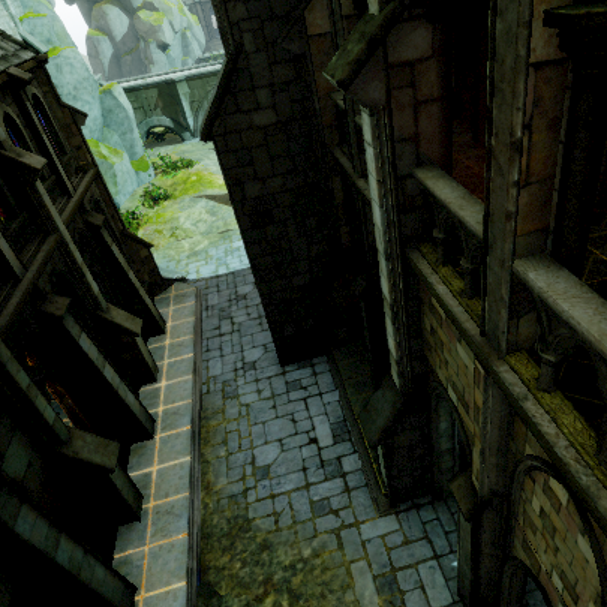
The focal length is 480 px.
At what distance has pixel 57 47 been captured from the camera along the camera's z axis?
26840 mm

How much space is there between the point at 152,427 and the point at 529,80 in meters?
13.5

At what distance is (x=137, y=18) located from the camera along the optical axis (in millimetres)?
60914

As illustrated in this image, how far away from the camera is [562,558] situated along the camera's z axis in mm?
4946

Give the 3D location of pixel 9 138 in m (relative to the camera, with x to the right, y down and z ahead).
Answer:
(-7.24, -4.10, 12.80)

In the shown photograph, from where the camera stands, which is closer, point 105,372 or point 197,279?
point 105,372

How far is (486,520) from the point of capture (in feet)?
22.1

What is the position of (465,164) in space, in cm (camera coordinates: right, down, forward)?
(335, -286, 960)

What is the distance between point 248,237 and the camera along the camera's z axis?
43.5 feet

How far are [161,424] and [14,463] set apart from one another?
5.49 meters

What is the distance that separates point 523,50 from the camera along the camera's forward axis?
3344 millimetres

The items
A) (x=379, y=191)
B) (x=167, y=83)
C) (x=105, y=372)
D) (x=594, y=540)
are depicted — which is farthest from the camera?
(x=167, y=83)

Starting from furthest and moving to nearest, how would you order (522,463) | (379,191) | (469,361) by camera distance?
(379,191) > (469,361) > (522,463)

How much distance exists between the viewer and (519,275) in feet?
14.0

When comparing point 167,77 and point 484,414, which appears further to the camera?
point 167,77

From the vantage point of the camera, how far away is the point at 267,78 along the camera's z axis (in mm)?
11206

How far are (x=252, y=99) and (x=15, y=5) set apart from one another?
22166 millimetres

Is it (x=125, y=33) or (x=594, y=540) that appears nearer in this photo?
(x=594, y=540)

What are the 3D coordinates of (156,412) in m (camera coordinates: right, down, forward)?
(-4.37, 3.32, 14.98)

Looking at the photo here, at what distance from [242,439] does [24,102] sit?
10.9 meters

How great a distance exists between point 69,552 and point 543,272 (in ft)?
30.8

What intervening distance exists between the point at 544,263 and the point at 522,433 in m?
2.09

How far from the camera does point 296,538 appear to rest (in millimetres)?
11038
